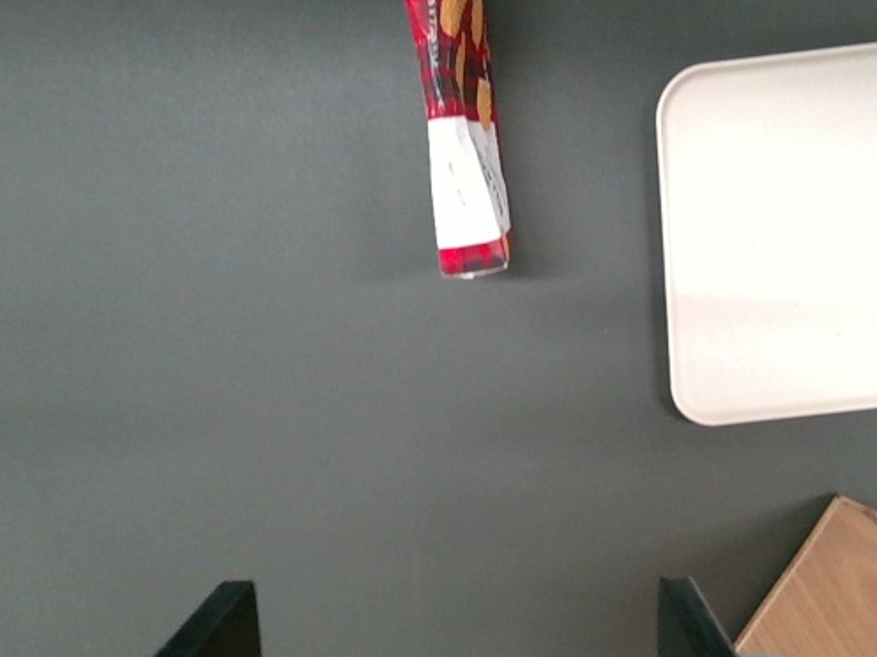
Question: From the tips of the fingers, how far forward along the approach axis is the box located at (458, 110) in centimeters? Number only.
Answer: 26.0

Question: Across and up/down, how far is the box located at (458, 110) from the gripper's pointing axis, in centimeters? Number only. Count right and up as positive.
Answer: (-1.2, 15.9)

